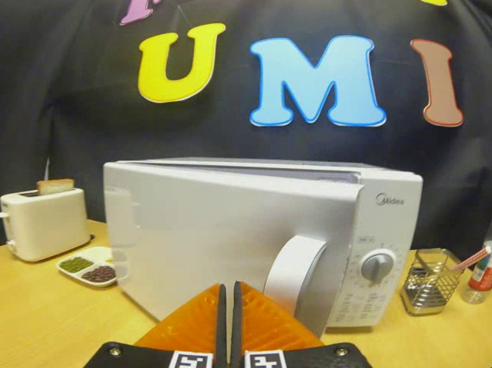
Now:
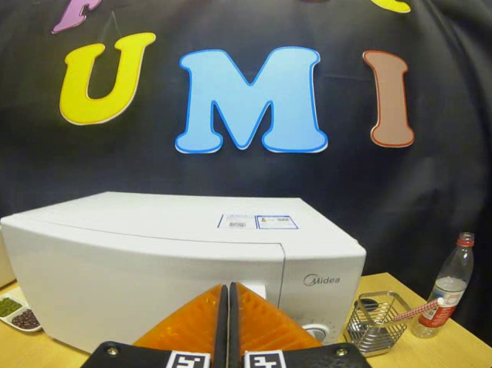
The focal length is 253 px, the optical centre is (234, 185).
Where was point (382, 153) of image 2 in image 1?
[435, 131]
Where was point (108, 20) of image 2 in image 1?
[176, 12]
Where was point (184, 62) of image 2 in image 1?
[254, 49]
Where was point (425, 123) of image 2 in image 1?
[471, 106]
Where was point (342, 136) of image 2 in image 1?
[398, 113]
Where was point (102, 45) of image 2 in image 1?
[175, 34]
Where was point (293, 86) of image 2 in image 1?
[352, 69]
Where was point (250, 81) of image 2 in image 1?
[315, 64]
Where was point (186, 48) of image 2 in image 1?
[254, 36]
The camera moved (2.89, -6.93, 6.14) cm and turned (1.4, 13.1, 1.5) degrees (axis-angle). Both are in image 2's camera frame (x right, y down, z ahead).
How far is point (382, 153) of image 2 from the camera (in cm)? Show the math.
In image 1: (435, 131)
Lens distortion: too large to triangulate
Depth by eye ≈ 52.7 cm
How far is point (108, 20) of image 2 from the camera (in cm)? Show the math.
In image 1: (176, 12)
Lens distortion: too large to triangulate
Depth by eye ≈ 56.2 cm
